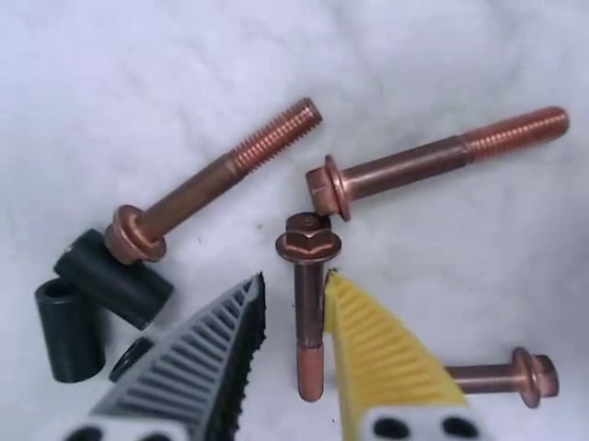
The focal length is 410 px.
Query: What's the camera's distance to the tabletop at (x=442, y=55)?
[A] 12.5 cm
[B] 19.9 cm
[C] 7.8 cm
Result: [A]
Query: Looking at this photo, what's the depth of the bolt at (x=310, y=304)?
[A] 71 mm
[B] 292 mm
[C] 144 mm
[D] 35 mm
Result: [C]
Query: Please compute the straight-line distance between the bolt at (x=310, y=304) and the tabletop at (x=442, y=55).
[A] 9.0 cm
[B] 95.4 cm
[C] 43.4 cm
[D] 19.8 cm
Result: [A]
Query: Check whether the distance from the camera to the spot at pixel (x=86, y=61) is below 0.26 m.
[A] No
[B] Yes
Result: [B]
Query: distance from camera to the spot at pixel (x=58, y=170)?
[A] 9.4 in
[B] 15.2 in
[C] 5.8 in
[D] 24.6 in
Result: [C]
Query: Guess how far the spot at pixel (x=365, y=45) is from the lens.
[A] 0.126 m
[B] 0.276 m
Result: [A]
